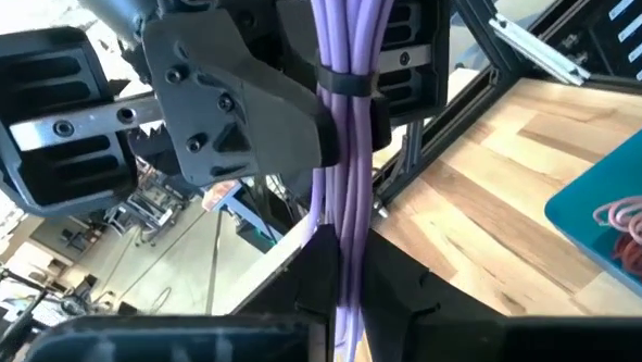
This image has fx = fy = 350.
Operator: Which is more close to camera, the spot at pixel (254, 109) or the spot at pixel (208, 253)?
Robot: spot at pixel (254, 109)
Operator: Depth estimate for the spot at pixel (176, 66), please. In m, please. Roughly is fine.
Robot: 0.1
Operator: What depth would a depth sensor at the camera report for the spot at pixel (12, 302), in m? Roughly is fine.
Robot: 3.3
